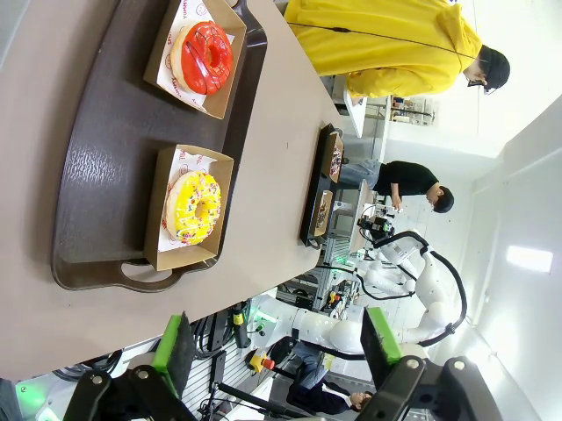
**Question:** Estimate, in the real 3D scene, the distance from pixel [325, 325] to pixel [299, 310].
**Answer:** 11.4 cm

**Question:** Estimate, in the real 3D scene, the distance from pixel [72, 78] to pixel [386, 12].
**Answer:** 93.4 cm

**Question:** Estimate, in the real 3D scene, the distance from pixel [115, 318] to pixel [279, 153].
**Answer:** 47.7 cm

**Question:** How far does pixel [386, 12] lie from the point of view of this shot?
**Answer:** 81.1 cm

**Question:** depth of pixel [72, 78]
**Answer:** 21.9 cm

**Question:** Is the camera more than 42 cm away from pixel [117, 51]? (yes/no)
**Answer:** No

